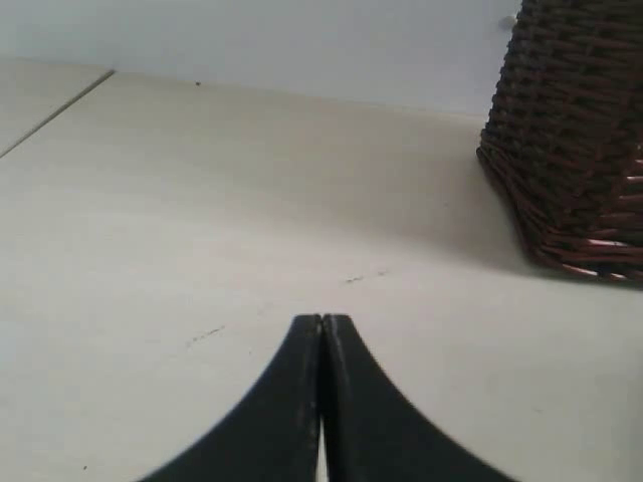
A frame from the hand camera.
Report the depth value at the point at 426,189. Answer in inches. 20 in.
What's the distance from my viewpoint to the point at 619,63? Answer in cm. It's about 34 cm away.
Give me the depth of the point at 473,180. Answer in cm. Roughly 52 cm.
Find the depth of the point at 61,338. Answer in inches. Looks like 13 in.
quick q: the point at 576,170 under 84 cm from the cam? Yep
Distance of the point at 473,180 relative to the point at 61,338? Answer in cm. About 40 cm, straight-line.
